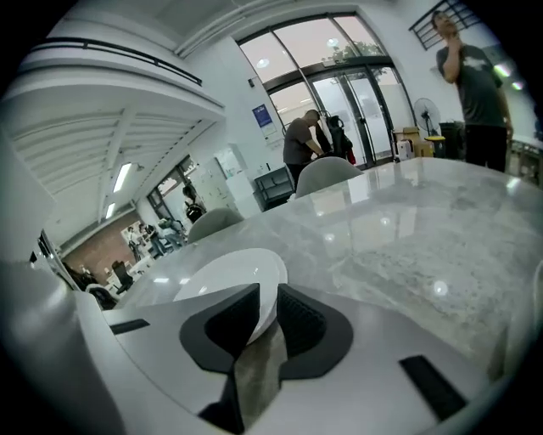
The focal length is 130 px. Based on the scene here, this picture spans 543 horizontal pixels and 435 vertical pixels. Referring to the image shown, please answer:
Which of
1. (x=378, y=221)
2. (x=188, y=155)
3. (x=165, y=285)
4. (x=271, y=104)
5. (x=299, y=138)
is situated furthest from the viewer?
(x=188, y=155)

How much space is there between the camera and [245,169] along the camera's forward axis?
271.5cm

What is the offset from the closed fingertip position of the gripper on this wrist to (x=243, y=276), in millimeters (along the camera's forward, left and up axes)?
(61, 27, -25)

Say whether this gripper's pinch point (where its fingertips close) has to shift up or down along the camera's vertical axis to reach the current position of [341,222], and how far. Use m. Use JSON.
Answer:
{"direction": "up", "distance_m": 0.051}

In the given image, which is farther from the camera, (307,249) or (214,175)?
(214,175)

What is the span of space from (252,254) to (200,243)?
27.7 centimetres

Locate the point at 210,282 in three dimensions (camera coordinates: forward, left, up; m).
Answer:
(0.179, 0.089, -0.096)

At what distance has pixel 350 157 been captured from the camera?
2.149m

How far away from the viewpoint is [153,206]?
4044mm

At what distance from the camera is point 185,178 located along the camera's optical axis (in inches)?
140.07

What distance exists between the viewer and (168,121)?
1.757 meters

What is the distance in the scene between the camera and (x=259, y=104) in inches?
86.43

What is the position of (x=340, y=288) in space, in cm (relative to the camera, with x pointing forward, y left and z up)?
(10.2, -6.9, -6.4)

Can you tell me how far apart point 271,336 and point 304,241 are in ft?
0.436

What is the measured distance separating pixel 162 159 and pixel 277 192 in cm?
362.7

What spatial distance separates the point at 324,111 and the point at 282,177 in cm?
181.5

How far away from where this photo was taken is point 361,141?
7.636ft

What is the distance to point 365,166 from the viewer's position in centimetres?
254.7

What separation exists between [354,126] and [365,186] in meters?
3.384

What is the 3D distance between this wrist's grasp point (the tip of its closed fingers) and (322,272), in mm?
71

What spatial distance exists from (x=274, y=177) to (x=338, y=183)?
254.5 centimetres

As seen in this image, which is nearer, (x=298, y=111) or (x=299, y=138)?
(x=299, y=138)

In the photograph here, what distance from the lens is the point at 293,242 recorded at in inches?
7.79

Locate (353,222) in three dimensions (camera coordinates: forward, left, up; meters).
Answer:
(0.175, -0.132, -0.002)

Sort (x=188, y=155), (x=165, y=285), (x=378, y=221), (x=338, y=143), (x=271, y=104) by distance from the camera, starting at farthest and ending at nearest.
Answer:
(x=188, y=155) → (x=271, y=104) → (x=338, y=143) → (x=165, y=285) → (x=378, y=221)

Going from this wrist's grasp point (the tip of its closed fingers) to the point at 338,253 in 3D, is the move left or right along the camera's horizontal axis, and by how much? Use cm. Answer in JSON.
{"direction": "right", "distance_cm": 9.3}
